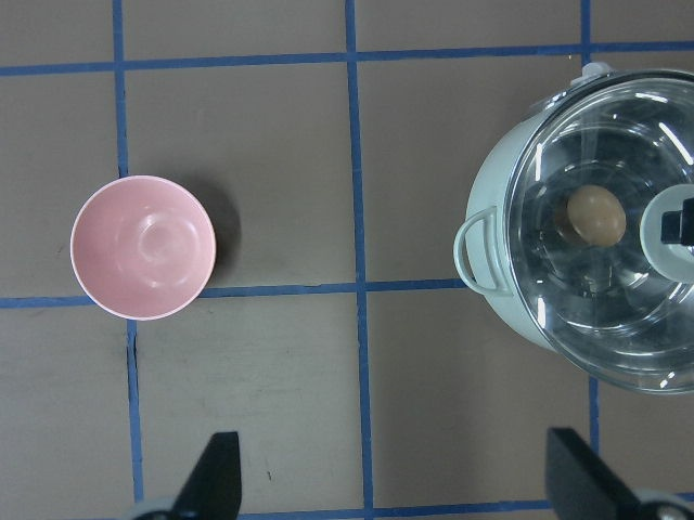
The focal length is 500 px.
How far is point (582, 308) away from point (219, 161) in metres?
0.387

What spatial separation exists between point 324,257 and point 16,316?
327 mm

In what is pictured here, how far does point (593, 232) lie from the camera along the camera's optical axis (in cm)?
45.0

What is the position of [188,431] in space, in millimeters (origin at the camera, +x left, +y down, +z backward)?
(171, 181, -524)

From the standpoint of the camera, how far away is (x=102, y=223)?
48.8 centimetres

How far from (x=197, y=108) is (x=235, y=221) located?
0.123 metres

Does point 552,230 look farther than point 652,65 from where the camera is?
No

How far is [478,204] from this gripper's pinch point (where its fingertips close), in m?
0.328

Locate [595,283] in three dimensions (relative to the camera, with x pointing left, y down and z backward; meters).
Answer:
(-0.232, 0.023, -0.477)

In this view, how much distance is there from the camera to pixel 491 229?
415 millimetres

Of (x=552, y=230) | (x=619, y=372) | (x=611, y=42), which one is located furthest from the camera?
(x=611, y=42)

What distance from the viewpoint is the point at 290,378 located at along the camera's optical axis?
0.524m

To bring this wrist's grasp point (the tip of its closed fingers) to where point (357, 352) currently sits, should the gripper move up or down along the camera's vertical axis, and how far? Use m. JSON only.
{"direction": "down", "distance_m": 0.039}

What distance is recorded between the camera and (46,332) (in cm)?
52.2

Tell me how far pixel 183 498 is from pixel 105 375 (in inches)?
18.53

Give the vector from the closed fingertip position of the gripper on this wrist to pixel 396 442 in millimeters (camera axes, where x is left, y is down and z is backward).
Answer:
(-35, 134, -365)

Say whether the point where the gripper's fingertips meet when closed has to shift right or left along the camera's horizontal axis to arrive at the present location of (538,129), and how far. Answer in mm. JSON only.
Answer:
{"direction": "right", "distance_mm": 133}

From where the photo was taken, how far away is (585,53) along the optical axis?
0.518 meters

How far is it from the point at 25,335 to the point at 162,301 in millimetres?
161

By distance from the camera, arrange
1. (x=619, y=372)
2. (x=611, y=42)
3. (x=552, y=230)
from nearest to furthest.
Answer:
(x=619, y=372) < (x=552, y=230) < (x=611, y=42)

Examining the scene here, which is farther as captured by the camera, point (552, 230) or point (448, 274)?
point (448, 274)

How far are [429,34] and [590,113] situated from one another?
7.49 inches

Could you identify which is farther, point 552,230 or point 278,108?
point 278,108

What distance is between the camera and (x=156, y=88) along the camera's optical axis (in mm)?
518

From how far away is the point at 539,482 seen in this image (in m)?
0.527

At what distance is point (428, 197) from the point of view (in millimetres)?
521

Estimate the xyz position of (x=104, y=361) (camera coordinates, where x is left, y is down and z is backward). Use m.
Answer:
(0.258, 0.107, -0.522)
